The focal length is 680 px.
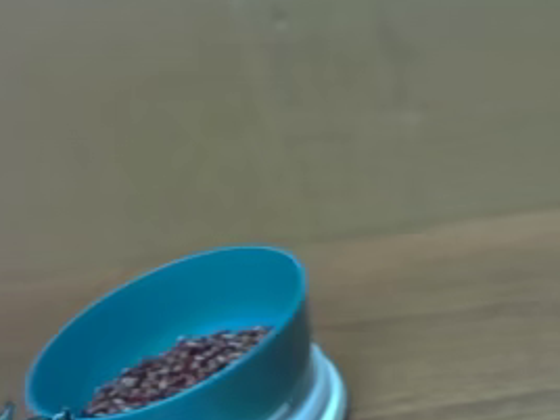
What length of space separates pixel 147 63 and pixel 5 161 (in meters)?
0.233

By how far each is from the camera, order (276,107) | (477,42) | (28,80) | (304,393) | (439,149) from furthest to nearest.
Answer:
(28,80)
(276,107)
(439,149)
(477,42)
(304,393)

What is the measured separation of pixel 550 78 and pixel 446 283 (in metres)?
0.202

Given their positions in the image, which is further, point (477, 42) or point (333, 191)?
point (333, 191)

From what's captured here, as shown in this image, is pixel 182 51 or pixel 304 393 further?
pixel 182 51

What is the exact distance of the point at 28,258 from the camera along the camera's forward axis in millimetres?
892

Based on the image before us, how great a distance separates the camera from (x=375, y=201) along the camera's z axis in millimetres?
680

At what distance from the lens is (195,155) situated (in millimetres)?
738

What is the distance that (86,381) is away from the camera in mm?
464

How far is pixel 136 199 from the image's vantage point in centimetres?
79.2

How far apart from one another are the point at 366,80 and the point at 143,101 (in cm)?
23.9

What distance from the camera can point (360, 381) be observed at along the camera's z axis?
477 mm

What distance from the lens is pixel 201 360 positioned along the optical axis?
47.6cm

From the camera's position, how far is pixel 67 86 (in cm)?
76.0

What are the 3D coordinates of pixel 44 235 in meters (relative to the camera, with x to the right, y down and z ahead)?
(-0.268, 0.029, 0.866)

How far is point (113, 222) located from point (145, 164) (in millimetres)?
92

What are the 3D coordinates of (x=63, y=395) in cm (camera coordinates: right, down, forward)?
(-12.5, 11.1, 43.8)

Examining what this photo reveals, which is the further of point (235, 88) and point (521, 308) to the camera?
point (235, 88)

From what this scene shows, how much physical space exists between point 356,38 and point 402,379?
1.031 ft

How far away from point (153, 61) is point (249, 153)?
0.129 meters

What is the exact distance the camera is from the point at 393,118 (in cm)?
63.4

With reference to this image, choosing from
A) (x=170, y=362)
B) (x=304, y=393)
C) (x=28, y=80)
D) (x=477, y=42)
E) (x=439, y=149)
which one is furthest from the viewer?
(x=28, y=80)

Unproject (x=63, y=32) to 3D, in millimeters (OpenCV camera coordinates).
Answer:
(-210, -178, 733)
